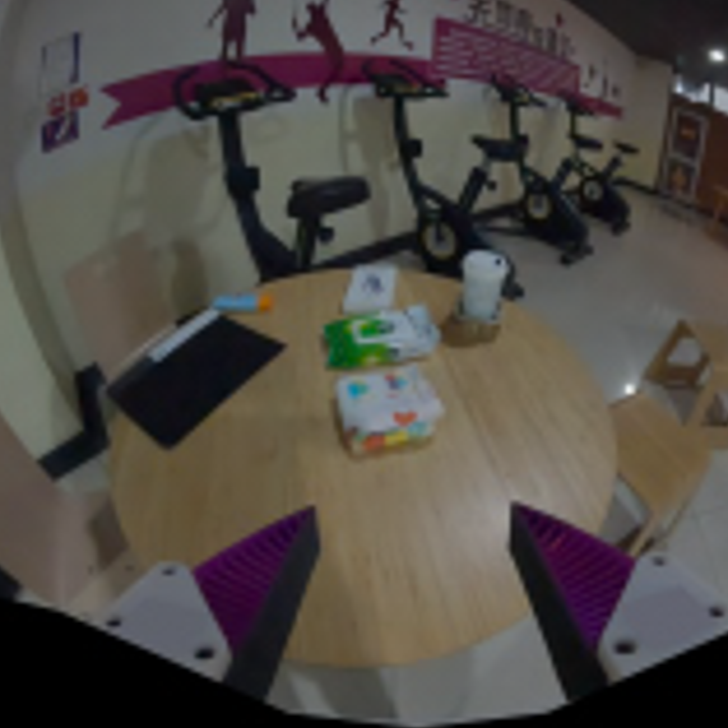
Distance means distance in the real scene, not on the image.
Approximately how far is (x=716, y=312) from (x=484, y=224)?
90.32 inches

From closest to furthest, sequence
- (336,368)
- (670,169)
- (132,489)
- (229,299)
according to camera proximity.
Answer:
(132,489), (336,368), (229,299), (670,169)

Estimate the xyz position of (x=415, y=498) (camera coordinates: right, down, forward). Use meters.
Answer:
(0.066, 0.184, 0.531)

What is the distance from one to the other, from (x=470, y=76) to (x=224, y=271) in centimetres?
239.2

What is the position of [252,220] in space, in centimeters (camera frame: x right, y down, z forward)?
(-51.0, -63.2, 169.0)

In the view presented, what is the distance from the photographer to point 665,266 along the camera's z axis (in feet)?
9.94

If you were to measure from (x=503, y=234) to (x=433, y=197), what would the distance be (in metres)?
1.48

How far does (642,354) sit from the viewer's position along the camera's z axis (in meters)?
2.06

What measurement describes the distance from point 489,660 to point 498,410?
907 mm

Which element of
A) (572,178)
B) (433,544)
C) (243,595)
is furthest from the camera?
(572,178)

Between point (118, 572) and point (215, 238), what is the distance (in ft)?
5.99

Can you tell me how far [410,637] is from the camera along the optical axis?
38.2cm

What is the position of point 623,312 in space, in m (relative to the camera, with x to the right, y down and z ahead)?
(1.807, -0.362, 2.419)

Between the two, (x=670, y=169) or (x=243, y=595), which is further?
(x=670, y=169)

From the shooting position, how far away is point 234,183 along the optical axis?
1560 millimetres

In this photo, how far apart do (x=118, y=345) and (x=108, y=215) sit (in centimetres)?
77.2

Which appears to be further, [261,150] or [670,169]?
[670,169]

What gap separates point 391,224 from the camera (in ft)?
9.57

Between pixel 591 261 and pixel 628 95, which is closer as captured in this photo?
pixel 591 261

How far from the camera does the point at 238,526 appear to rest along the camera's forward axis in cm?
50.2

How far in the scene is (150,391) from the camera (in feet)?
2.27

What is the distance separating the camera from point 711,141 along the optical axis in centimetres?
397.6

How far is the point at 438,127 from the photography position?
2669 millimetres
